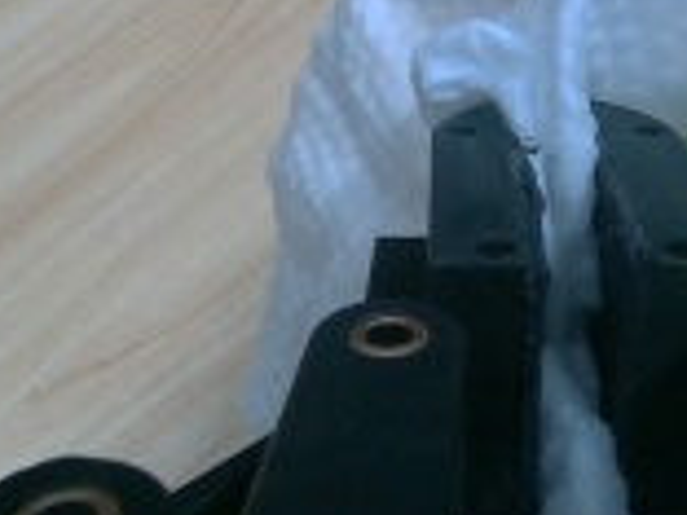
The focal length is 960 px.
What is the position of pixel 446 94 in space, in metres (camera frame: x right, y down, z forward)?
(0.012, -0.018, 0.106)

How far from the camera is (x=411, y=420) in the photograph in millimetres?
64

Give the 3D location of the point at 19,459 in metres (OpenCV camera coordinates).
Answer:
(-0.067, 0.042, 0.216)

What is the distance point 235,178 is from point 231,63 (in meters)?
0.040

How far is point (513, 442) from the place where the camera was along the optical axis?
0.267 ft

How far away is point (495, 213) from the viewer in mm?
84

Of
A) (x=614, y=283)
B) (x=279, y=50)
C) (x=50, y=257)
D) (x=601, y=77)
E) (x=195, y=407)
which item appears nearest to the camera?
(x=614, y=283)

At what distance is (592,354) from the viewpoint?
89 mm

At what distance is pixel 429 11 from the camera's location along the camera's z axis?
0.114 meters

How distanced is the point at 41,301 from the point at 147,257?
0.026 meters

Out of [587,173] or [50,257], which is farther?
[50,257]

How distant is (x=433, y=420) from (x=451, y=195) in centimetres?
2.8

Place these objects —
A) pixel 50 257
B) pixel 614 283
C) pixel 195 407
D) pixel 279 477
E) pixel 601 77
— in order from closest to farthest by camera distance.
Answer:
pixel 279 477 < pixel 614 283 < pixel 601 77 < pixel 195 407 < pixel 50 257

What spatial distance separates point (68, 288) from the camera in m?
0.237

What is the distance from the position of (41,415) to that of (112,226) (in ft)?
0.161

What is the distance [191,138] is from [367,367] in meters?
0.196

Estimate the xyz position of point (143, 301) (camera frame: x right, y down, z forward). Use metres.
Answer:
(-0.046, 0.010, 0.233)

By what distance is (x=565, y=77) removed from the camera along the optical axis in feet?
0.318

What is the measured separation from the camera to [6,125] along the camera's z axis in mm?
266

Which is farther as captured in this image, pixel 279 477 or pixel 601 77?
pixel 601 77

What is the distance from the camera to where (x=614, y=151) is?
3.62 inches

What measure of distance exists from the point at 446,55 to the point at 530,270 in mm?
37

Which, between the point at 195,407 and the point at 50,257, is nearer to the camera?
the point at 195,407
